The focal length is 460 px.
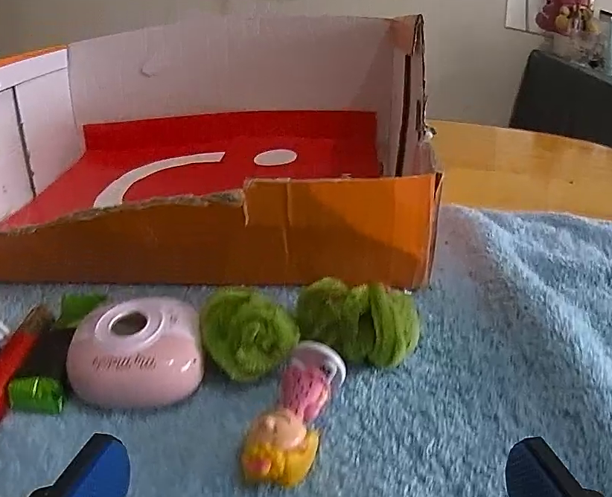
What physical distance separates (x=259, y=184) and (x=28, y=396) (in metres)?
0.112

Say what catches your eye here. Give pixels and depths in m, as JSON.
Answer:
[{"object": "orange cardboard box", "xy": [185, 252], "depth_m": 0.186}, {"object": "blue towel", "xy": [580, 393], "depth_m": 0.132}, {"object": "pink-and-yellow doll", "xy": [289, 423], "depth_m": 0.119}, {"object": "pink round case", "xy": [137, 360], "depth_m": 0.136}]

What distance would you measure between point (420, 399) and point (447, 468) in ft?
0.093

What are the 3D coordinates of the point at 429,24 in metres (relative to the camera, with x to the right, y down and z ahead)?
(0.354, -0.667, 1.205)

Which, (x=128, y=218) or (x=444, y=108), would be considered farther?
(x=444, y=108)

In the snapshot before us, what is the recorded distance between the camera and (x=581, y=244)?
237mm

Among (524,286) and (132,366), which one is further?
(524,286)

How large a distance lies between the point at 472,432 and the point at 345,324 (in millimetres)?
55

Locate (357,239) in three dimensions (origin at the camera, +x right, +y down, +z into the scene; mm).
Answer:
(20, -4, 180)

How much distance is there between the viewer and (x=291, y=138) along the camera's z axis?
0.367 metres

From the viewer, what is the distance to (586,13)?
101.7 cm

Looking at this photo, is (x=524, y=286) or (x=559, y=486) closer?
(x=559, y=486)

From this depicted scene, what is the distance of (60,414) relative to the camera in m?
0.140

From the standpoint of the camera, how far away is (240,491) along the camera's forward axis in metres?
0.116

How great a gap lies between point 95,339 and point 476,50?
54.41 inches

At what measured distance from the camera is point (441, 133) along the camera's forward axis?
43.5 cm

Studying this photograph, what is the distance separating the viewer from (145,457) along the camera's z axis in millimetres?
126

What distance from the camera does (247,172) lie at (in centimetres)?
32.0
